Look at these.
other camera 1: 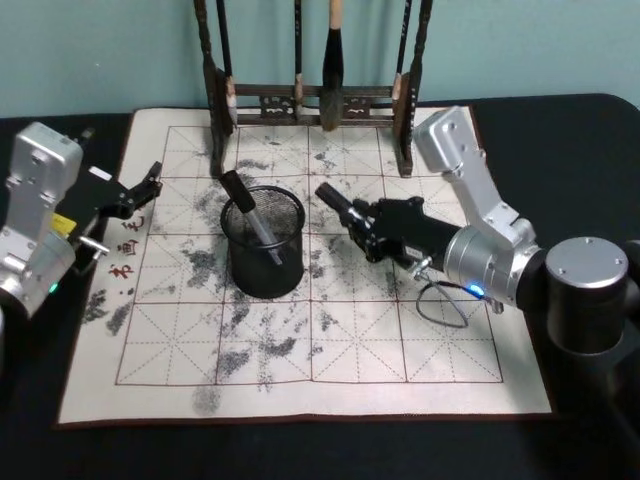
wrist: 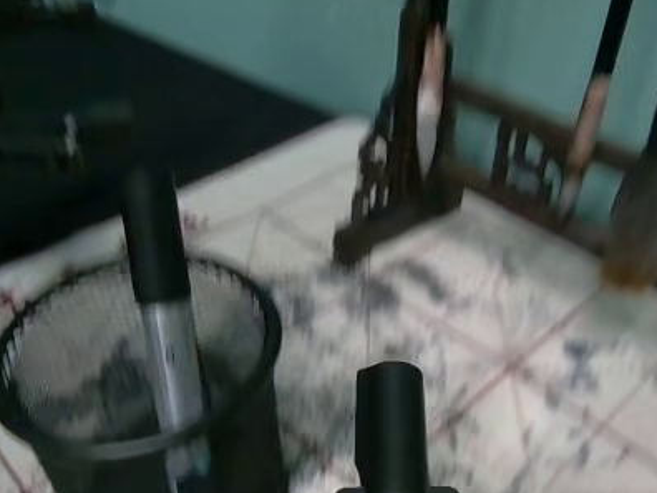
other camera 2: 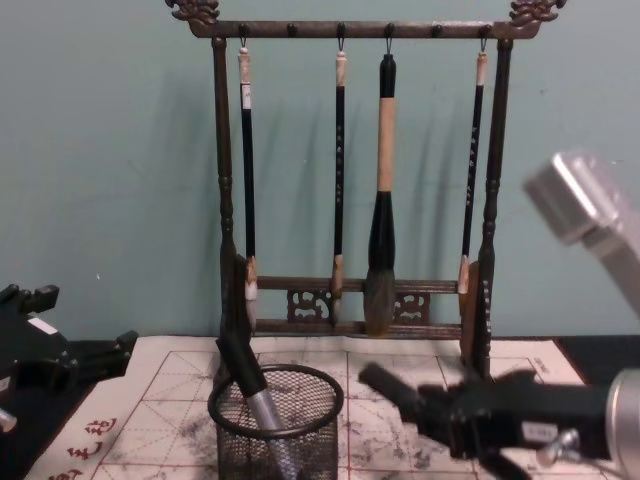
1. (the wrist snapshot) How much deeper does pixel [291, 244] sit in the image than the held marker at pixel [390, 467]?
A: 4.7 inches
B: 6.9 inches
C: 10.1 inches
B
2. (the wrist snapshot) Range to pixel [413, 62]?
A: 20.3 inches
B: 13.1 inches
B
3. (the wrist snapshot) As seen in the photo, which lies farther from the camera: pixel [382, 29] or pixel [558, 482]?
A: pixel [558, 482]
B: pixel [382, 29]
B
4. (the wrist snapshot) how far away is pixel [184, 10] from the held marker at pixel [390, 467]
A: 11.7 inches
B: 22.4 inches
B
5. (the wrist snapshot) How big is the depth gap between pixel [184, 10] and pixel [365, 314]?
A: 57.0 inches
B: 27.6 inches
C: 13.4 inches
C
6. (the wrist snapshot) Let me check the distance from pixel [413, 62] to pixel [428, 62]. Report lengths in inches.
0.3 inches
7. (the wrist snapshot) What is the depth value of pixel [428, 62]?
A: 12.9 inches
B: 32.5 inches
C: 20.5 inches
A
